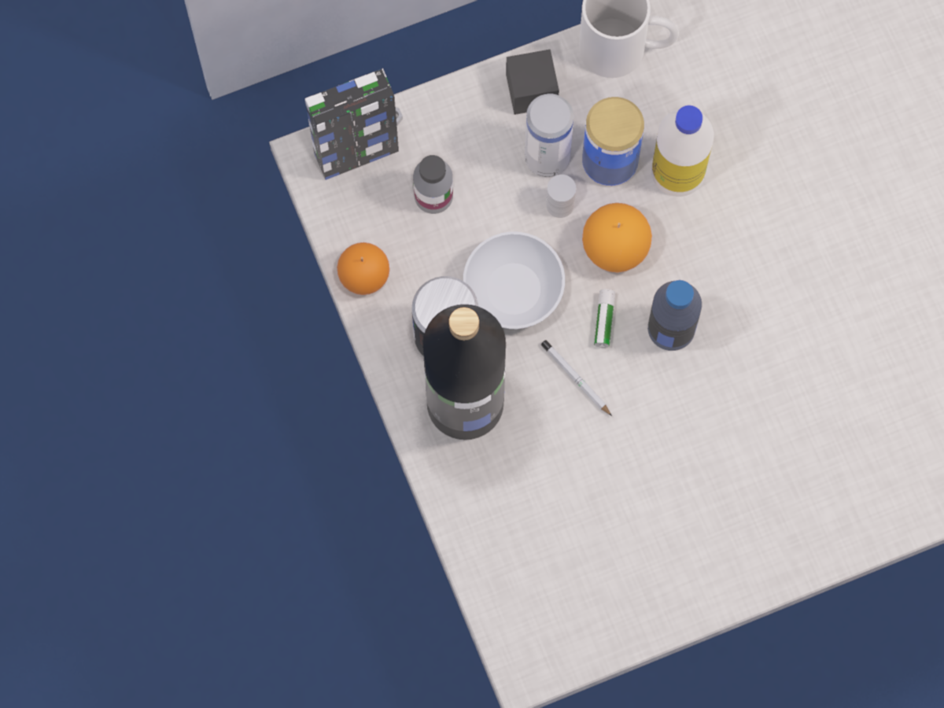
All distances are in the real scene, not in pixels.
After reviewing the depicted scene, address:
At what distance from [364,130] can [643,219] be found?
1.092 feet

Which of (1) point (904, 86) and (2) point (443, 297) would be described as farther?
(1) point (904, 86)

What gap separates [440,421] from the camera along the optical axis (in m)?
2.937

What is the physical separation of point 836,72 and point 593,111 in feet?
1.091

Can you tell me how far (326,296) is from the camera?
370.1 centimetres

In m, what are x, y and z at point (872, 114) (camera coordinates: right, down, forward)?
(0.470, -0.282, 3.092)

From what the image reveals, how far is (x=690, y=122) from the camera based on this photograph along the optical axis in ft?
9.542

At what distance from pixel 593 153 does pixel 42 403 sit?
103.9 centimetres

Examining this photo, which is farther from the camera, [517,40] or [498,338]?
[517,40]

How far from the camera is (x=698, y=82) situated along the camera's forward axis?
122.18 inches

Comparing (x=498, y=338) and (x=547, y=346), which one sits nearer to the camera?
(x=498, y=338)

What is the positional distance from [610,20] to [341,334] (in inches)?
29.84

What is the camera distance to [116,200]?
374.2 cm

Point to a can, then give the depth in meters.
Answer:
[612,141], 2.952 meters

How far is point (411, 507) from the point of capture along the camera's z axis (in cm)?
361.4

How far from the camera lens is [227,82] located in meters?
3.750

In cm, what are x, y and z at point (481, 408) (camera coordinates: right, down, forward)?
(1.0, 6.0, 286.5)

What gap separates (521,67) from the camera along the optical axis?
10.016ft
